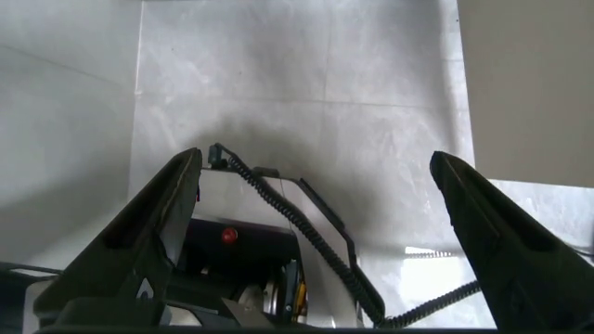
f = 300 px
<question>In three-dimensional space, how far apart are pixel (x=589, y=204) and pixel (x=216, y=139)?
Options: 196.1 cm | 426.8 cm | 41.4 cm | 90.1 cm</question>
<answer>90.1 cm</answer>
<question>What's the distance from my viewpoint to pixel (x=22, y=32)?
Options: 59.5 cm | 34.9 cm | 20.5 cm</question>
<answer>59.5 cm</answer>
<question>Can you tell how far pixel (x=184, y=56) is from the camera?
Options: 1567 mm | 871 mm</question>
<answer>871 mm</answer>
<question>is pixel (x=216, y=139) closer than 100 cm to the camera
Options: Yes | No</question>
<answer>Yes</answer>
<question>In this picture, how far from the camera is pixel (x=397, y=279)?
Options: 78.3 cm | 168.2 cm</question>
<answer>78.3 cm</answer>
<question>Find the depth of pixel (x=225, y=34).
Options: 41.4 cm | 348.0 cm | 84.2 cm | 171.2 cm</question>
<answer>84.2 cm</answer>
